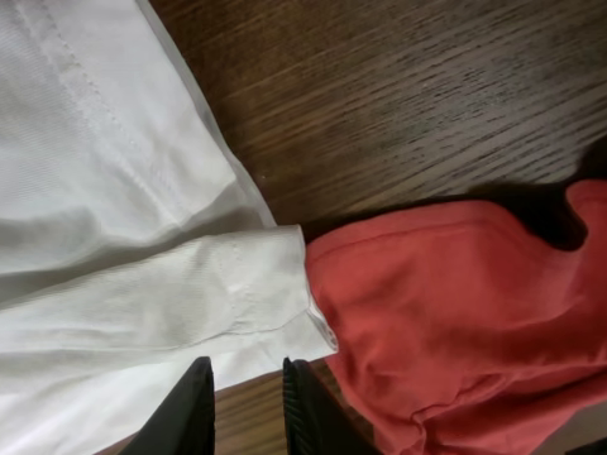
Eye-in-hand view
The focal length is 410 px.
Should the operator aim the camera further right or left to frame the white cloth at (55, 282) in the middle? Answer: left
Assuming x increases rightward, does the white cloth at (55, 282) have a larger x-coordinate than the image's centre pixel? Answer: no
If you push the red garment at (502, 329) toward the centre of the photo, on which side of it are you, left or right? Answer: right
